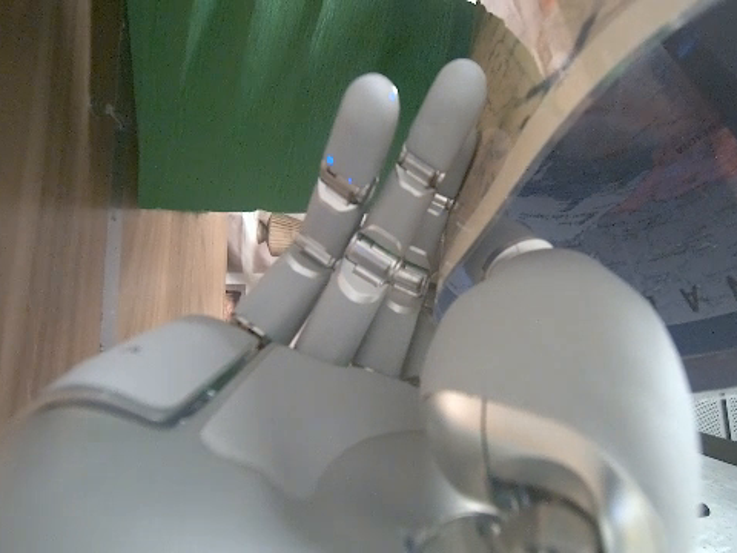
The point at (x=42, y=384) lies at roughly 26.9cm from the camera.
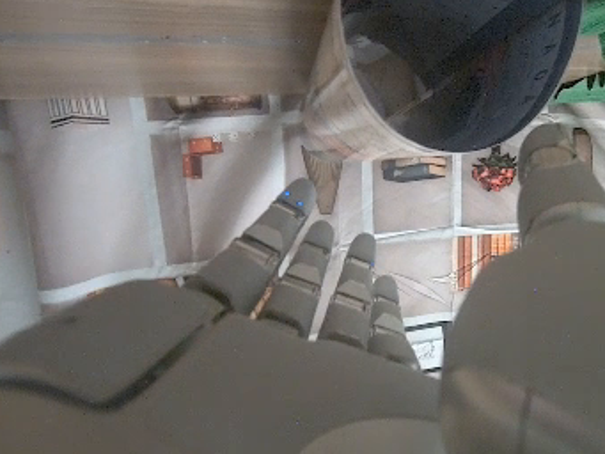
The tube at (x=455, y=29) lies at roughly 27.4cm from the camera.
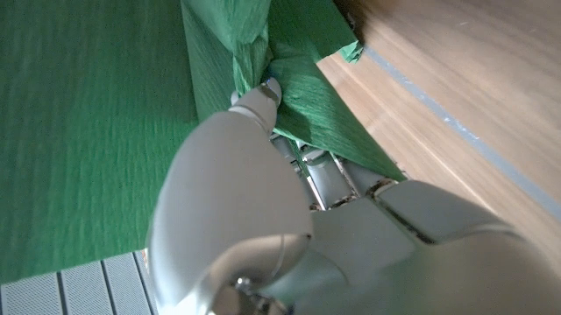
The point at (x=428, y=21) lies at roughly 17.5cm from the camera.
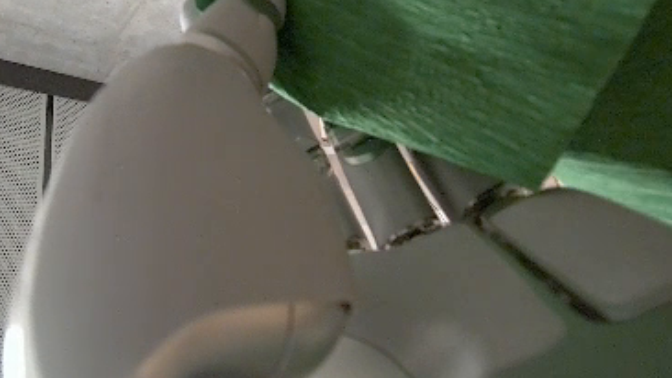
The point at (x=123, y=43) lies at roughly 113.2cm from the camera.
